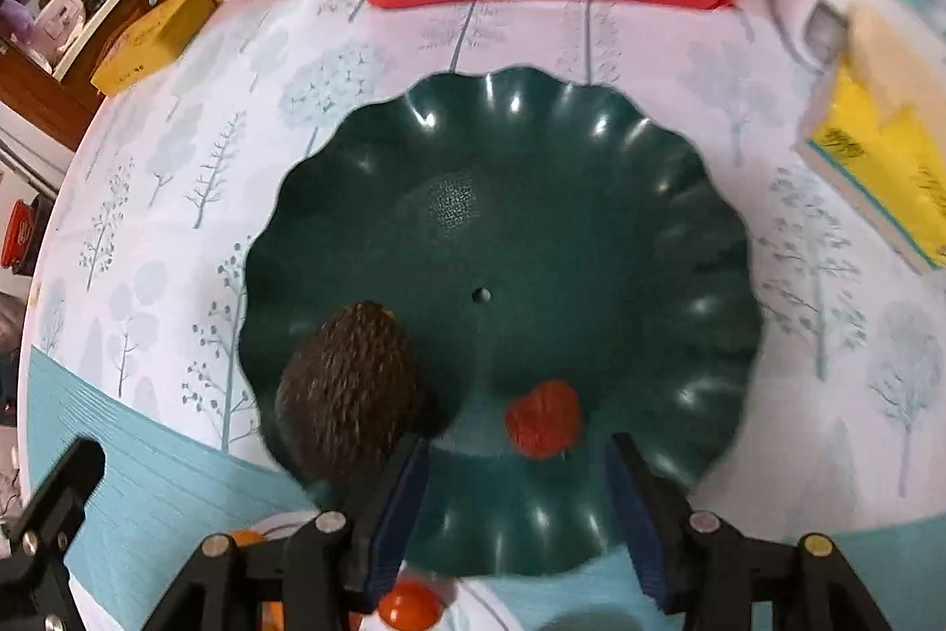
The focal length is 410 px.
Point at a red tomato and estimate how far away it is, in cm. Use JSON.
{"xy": [411, 605], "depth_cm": 15.0}
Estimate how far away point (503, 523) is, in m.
0.163
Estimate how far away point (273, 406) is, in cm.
16.5
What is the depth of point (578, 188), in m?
0.191
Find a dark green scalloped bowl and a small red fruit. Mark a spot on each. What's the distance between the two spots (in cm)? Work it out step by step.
Dark green scalloped bowl: at (582, 197), depth ≈ 19.1 cm
Small red fruit: at (543, 418), depth ≈ 15.0 cm
Gap across the image ≈ 10.1 cm
Depth gap = 19.1 - 15.0 = 4.1 cm
Straight-line distance = √(gap across the image² + depth gap²) = √(10.1² + 4.1²) = 10.9 cm
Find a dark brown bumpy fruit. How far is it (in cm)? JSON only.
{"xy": [354, 391], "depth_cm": 13.2}
